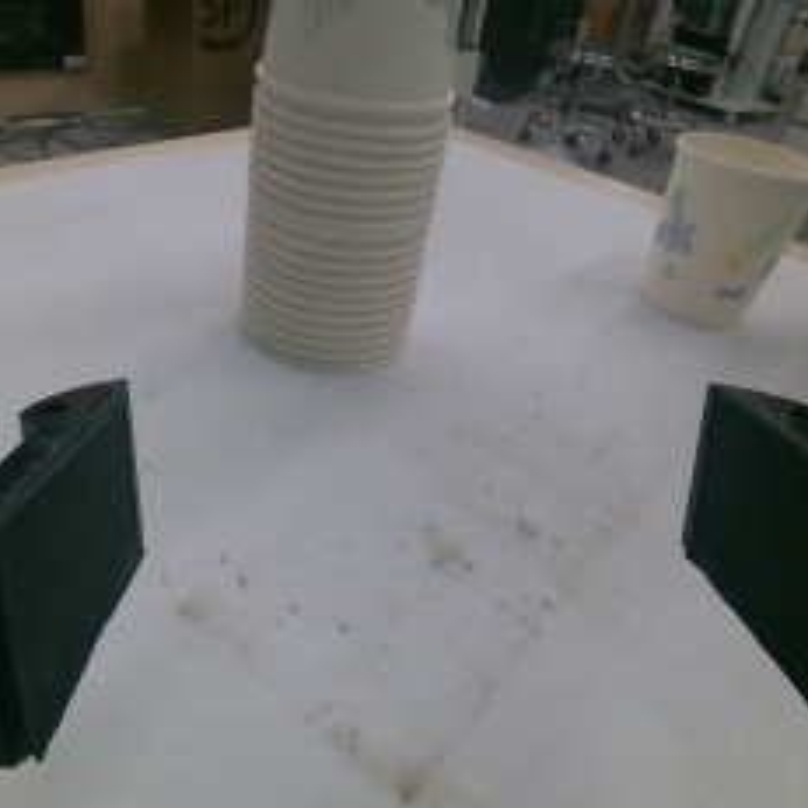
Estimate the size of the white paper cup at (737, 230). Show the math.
True size ≈ 9.8 cm
Edges: (713, 328), (759, 145)
Size in the image = √((759 - 713)² + (328 - 145)²) = 189 px
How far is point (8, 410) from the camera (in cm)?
25.3
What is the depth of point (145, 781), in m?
0.16
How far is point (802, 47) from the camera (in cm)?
375.4
